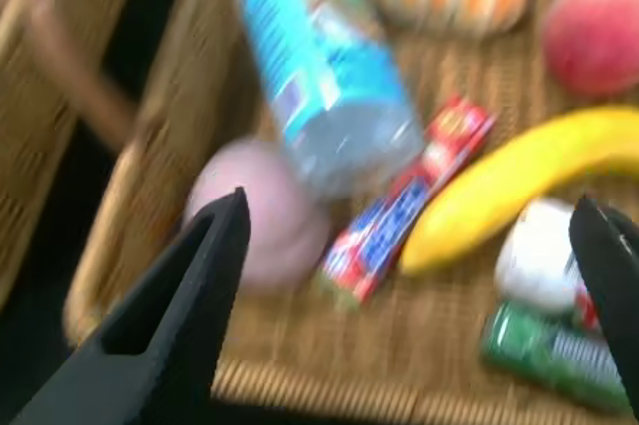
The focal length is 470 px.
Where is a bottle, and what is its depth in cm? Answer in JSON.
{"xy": [346, 120], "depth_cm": 20.8}
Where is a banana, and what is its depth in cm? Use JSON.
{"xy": [635, 141], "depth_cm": 23.8}
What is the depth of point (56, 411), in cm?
7.0
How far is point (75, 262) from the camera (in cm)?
24.1
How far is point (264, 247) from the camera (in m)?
0.20
